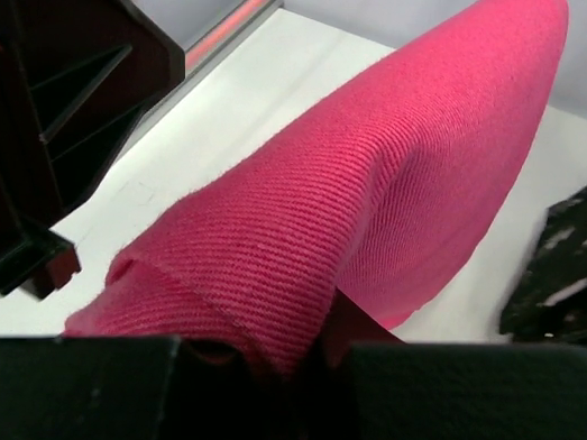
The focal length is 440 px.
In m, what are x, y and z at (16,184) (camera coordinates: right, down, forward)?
(-0.055, -0.007, 0.087)

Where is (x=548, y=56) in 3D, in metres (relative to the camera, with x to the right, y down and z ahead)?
(0.111, -0.071, 0.187)

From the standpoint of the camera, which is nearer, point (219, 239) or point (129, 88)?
point (219, 239)

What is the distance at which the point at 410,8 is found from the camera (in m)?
0.587

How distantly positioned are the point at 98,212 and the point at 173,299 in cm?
48.5

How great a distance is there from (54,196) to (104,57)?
4.5 cm

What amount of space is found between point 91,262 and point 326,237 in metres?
0.451

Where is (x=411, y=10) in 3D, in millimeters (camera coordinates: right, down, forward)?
(161, -287, 588)

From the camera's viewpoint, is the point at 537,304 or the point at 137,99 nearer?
the point at 137,99

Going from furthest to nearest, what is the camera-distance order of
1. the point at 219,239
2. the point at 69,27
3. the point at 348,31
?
the point at 348,31 → the point at 69,27 → the point at 219,239

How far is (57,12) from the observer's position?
0.327ft

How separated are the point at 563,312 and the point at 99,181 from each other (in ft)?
1.101

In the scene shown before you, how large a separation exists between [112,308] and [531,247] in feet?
1.521

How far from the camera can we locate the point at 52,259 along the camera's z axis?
0.087 meters

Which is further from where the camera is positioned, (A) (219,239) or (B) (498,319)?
(B) (498,319)

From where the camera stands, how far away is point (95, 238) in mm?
491

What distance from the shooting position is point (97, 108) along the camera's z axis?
124mm

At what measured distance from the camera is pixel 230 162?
1.772ft

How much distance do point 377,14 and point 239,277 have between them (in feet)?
2.110

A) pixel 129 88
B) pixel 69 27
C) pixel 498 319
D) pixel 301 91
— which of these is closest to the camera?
pixel 69 27

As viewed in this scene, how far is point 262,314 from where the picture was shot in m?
0.073

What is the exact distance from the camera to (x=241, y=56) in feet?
2.137

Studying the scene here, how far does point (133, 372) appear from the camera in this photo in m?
0.033
